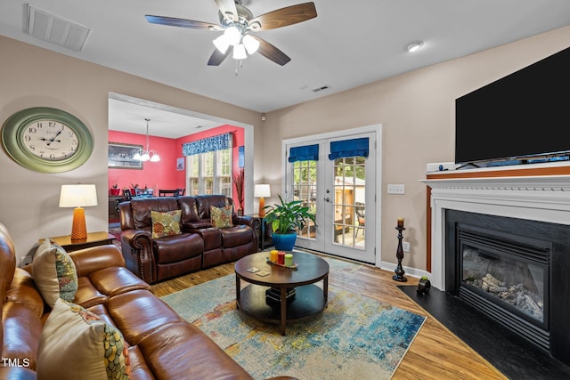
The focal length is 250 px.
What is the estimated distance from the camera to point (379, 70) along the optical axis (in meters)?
3.37

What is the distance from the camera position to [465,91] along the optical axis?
2.95 m

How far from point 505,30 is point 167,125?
6.77 metres

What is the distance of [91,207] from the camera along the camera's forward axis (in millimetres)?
3162

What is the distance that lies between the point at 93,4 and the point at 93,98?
1353 millimetres

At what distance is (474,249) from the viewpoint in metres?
2.56

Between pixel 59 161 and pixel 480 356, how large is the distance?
4.41m

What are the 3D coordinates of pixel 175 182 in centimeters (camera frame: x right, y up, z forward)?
(-369, 24, 859)

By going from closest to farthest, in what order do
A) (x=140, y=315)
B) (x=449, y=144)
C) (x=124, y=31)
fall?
(x=140, y=315), (x=124, y=31), (x=449, y=144)

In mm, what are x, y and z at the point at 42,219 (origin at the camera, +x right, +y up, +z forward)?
(-2727, -330, 2854)

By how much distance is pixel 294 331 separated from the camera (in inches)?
82.7

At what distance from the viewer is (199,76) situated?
11.7ft

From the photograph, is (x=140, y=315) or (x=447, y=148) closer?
(x=140, y=315)

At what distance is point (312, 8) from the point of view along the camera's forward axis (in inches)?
68.8

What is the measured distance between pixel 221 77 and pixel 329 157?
2.07 meters

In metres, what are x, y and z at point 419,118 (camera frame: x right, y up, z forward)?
(1.75, 0.93, 3.30)

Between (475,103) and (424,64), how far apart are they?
0.92m

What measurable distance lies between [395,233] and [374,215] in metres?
0.39

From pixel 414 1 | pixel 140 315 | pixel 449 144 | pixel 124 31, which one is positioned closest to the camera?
pixel 140 315

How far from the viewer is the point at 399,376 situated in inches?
64.4

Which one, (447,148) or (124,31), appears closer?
(124,31)

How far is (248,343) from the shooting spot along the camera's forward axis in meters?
1.96

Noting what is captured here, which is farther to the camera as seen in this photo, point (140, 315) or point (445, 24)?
point (445, 24)
